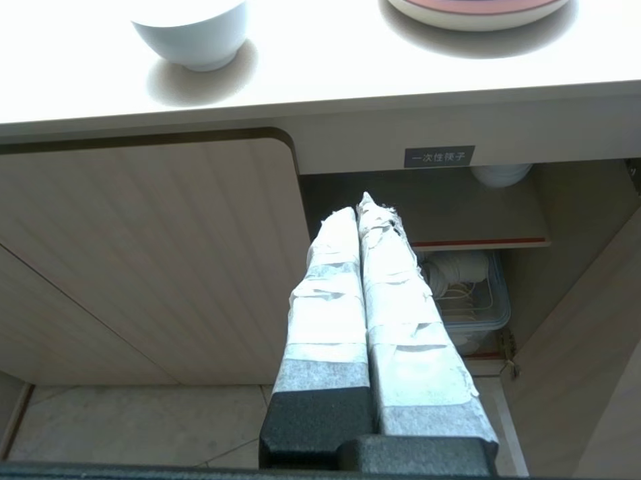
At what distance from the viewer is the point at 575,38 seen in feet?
1.22

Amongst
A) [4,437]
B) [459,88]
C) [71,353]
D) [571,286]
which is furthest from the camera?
[4,437]

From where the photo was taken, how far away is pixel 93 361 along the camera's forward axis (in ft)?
3.16

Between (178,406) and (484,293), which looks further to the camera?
(178,406)

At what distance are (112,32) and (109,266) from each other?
30.4 cm

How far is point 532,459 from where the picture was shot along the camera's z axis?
887 mm

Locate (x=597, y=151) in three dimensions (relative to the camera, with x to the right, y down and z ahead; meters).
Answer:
(0.273, -0.087, 0.420)

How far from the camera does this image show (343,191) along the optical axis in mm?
848

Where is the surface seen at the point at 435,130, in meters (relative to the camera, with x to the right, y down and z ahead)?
(0.106, -0.100, 0.396)

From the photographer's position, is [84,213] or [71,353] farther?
[71,353]

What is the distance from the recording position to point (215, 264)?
58.5 cm

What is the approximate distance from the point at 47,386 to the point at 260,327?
816mm

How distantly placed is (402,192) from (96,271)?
0.54 meters

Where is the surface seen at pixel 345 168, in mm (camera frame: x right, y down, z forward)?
(27, -74, 450)

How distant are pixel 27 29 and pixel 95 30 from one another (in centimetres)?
8.1

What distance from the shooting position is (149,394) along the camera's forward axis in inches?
45.68

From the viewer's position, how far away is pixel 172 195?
0.46 m

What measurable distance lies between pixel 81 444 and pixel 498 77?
1263 millimetres

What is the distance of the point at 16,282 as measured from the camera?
0.64 m

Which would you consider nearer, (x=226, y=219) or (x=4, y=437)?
(x=226, y=219)

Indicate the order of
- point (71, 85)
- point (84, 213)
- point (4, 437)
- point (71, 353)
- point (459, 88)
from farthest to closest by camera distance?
point (4, 437)
point (71, 353)
point (84, 213)
point (71, 85)
point (459, 88)

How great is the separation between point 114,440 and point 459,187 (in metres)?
1.05

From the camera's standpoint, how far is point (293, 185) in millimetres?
450
